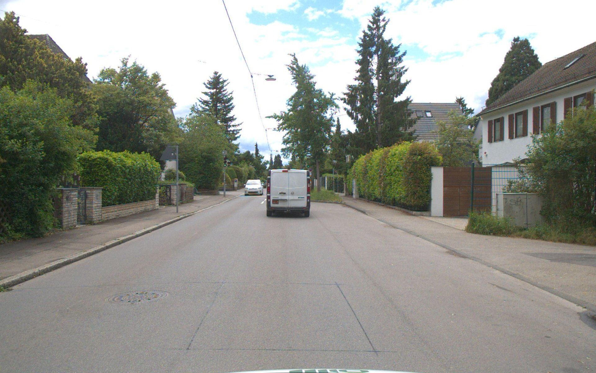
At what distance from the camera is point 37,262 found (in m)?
9.31

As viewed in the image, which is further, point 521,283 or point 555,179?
point 555,179

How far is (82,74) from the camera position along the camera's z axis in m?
23.0

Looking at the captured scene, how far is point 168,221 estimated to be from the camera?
18476 mm

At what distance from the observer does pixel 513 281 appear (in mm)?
8099

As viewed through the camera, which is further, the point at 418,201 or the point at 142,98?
the point at 142,98

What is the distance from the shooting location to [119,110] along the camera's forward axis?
107 ft

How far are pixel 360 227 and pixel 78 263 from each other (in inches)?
386

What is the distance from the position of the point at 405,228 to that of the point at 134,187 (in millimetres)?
10652

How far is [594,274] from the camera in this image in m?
8.21

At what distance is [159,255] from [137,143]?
23.4m

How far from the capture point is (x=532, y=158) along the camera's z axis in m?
14.7

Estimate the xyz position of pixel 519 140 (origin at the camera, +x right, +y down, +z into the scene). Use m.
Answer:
(12.58, -2.38, 29.06)

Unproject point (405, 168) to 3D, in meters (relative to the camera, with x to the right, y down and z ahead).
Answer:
(4.64, -0.67, 22.68)

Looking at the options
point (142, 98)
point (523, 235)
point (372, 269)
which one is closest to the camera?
point (372, 269)

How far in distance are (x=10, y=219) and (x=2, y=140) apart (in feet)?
6.31

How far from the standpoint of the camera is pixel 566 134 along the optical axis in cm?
1383

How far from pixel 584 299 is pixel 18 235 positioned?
1139cm

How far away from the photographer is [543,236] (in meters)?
13.7

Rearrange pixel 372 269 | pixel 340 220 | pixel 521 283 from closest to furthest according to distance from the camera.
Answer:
pixel 521 283 < pixel 372 269 < pixel 340 220

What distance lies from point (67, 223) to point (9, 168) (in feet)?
11.1

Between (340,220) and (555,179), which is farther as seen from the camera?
(340,220)

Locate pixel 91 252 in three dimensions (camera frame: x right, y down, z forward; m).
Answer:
(-4.57, 1.43, 10.83)
